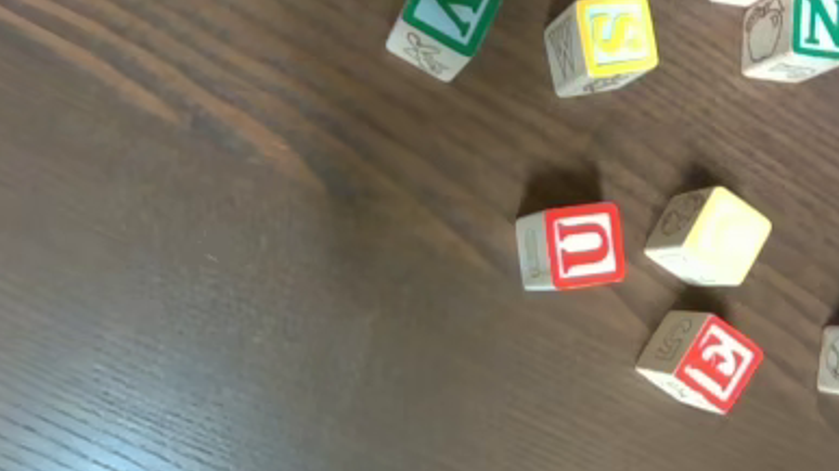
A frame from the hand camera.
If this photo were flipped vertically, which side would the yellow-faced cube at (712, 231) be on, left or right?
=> right
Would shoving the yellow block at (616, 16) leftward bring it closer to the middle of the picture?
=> yes
